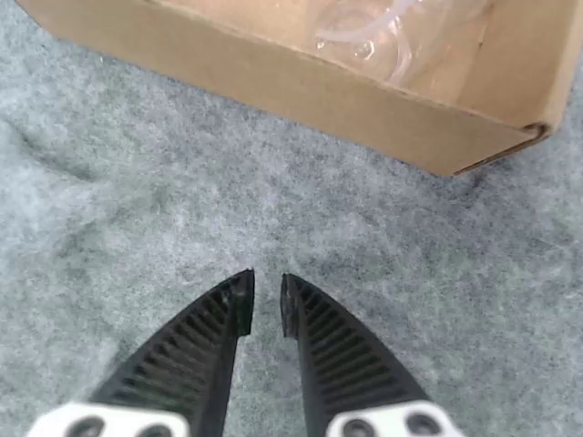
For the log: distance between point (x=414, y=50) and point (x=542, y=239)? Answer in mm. 82 millimeters
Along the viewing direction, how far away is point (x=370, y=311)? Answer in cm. 14.1 centimeters
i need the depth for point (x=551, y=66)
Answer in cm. 9.9 centimeters
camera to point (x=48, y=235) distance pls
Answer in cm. 13.5 centimeters
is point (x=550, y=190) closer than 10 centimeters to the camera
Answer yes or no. no
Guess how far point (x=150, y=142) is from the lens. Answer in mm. 141 millimeters
